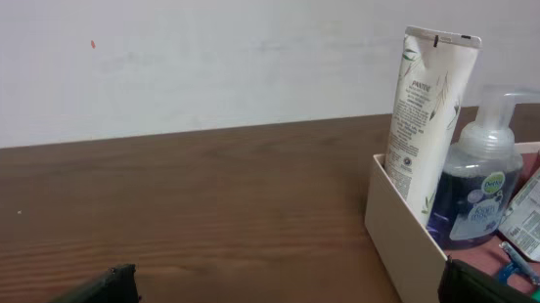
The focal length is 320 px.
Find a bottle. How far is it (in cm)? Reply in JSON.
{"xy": [482, 166], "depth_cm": 27.6}
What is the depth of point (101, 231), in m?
0.37
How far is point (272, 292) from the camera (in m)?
0.29
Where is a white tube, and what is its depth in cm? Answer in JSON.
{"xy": [439, 56], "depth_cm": 23.4}
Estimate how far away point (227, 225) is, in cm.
37.4
